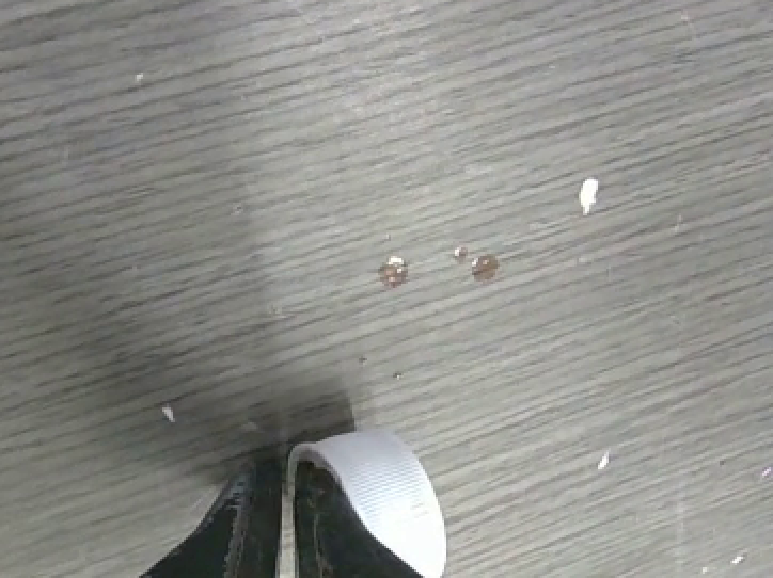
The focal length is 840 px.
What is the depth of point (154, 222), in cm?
12.3
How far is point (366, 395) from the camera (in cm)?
15.0
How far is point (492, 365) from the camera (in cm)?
15.5
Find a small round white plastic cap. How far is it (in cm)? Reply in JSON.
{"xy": [387, 485], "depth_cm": 13.4}
